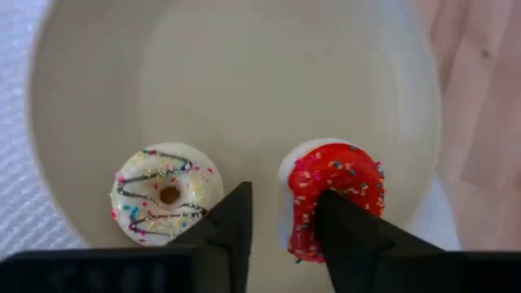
Operator: Is the white donut @ 167,191 on the gripper's line, within 4 cm? True or false?
Robot: False.
Operator: Figure out whether the little red donut @ 328,163 lies left or right of the hand.
Robot: right
